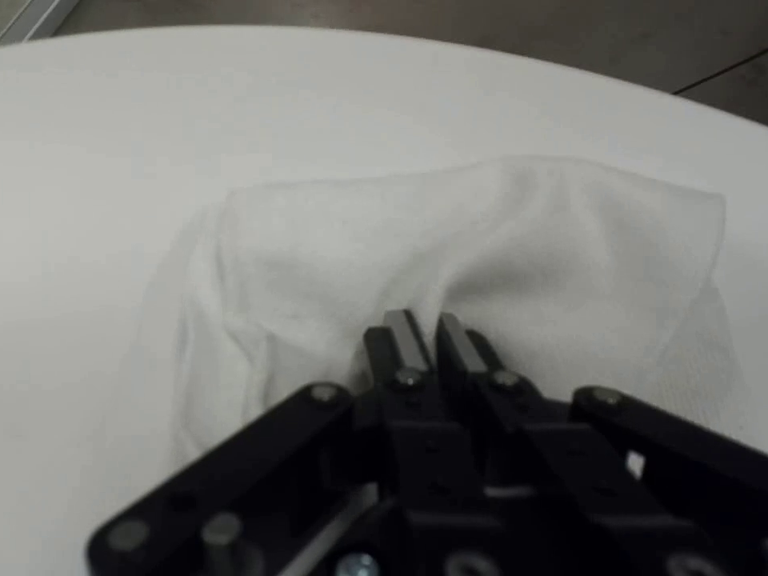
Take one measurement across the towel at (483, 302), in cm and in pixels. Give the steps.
Actual span ≈ 15.9 cm
Edges: (177, 325), (715, 285)
Apparent span = √((715 - 177)² + (325 - 285)²) = 539 px
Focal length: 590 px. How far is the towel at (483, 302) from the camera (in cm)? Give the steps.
Distance from the camera = focal length · actual span / apparent span = 590 · 15.9 / 539 = 17.4 cm
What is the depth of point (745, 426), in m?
0.159
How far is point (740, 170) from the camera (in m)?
0.185
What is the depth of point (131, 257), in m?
0.211
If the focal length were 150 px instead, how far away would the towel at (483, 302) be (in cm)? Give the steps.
Distance from the camera = focal length · actual span / apparent span = 150 · 15.9 / 539 = 4.4 cm
